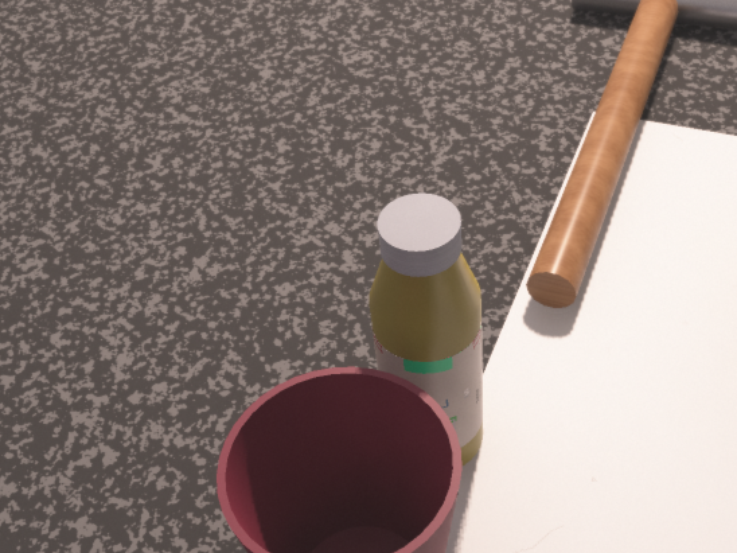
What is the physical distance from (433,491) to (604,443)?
106 mm

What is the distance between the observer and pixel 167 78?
0.676 m

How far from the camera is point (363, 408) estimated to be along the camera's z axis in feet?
1.271

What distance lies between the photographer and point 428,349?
0.389 metres

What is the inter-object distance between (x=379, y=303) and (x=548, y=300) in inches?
5.68

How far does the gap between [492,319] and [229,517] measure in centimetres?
20.9

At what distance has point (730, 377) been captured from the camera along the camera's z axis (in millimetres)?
473

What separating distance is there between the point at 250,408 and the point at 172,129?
311 mm

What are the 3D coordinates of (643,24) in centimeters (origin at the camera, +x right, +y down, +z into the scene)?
(16.5, -15.1, 62.3)

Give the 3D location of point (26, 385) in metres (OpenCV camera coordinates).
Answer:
(-0.169, 0.054, 0.507)

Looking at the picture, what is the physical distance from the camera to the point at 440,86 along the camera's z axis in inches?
25.30

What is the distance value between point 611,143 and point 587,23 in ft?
0.503

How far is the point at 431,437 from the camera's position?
37.2 cm

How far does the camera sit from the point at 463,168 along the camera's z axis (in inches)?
23.16

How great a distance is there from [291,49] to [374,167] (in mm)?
137

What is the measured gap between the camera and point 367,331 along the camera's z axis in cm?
51.1

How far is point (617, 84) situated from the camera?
1.927 ft

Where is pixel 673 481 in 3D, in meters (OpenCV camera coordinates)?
(0.129, 0.087, 0.439)
